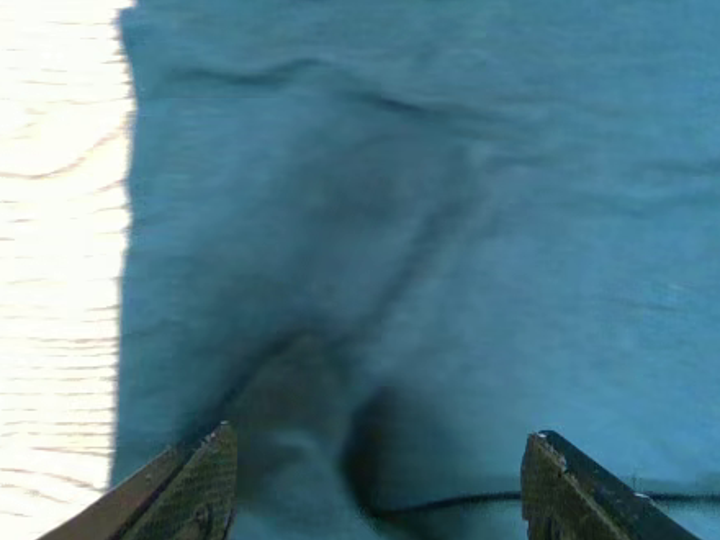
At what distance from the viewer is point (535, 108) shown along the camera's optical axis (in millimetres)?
183

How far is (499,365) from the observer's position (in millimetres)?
185

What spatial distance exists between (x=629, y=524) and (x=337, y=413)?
0.443ft

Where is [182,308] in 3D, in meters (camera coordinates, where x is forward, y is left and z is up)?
(0.189, 0.062, -0.013)

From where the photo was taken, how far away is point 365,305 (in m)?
0.187

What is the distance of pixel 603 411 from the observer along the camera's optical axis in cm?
18.3

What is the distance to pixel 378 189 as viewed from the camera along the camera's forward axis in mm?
186

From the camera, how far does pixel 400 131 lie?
186mm

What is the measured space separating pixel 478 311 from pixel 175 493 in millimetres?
132

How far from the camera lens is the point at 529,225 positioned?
184mm

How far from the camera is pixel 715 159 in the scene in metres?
0.180

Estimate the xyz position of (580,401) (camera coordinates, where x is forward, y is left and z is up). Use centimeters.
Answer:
(18.3, -7.7, -4.6)

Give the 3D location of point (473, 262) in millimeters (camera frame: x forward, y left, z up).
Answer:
(185, -40, 3)

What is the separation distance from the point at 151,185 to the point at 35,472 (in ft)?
0.359

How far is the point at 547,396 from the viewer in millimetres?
184

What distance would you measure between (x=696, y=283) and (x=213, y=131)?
17.8 centimetres

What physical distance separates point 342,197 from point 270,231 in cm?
2.8

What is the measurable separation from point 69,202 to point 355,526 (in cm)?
15.2
